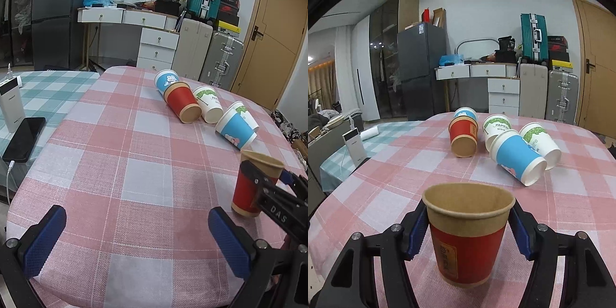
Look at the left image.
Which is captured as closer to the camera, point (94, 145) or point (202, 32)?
point (94, 145)

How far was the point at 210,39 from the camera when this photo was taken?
130.2 centimetres

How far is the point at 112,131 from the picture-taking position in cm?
30.9

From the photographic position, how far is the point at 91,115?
0.33 m

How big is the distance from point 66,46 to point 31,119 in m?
1.49

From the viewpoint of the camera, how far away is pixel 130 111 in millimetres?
369

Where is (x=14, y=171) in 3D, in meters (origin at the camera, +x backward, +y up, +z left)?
(-0.334, -0.044, 0.361)

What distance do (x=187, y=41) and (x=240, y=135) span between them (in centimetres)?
144.1

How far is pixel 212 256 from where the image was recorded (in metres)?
0.18

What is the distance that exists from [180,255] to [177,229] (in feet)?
0.11

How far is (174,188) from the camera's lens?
0.25 meters

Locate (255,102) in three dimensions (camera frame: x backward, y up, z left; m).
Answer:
(-2.257, 0.804, -1.614)

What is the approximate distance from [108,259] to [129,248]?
0.090 ft

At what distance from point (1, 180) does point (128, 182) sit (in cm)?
46.0

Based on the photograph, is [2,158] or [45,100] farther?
[45,100]

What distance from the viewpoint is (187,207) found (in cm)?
23.0

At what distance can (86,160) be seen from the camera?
9.77 inches

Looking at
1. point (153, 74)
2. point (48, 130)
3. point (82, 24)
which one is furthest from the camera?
point (82, 24)

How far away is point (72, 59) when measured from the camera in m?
1.51

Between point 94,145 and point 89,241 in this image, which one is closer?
point 89,241

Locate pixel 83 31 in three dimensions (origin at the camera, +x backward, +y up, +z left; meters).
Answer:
(-1.431, 1.389, 0.744)

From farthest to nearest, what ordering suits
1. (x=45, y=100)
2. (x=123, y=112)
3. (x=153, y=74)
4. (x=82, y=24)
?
(x=82, y=24) → (x=153, y=74) → (x=45, y=100) → (x=123, y=112)

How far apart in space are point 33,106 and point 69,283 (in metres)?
0.55
